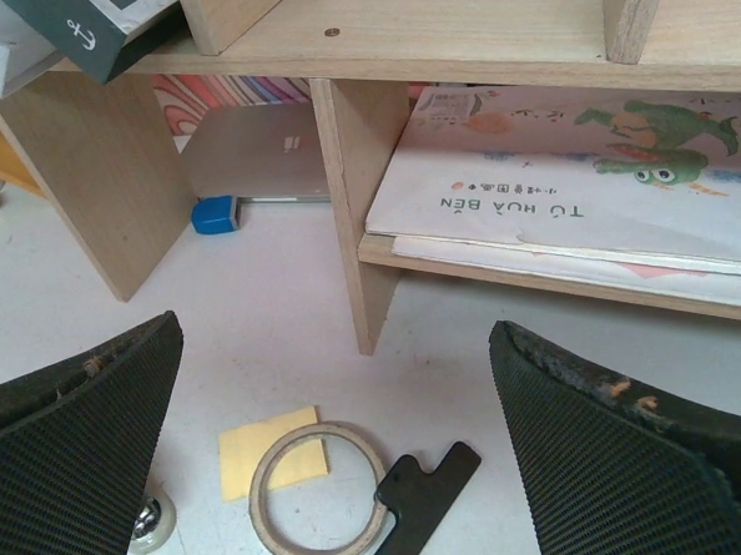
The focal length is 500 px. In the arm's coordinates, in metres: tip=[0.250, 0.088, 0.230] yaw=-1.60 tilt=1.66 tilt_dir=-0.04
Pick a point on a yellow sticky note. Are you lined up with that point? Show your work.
Yellow sticky note: pixel (243, 445)
Going straight down, the gripper lands at: (384, 545)
Offset right in the picture ≈ -0.101 m
Offset up in the picture ≈ 0.071 m
Picture right, in the arm's axes = (cos(yaw), sin(yaw)) = (cos(-1.60), sin(-1.60)) = (-0.029, -1.000)
Picture up, in the arm's axes = (-sin(yaw), cos(yaw)) = (1.000, -0.029)
Move = offset right * picture right + offset up * picture up = -0.101 * (-0.029, -1.000) + 0.071 * (1.000, -0.029) = (0.074, 0.099) m
Target = tip + move = (0.250, 0.088) + (0.074, 0.099) = (0.324, 0.187) m
Length of the move = sqrt(0.074^2 + 0.099^2) = 0.124 m
Lined up (within 0.02 m)? 0.124 >= 0.02, so no
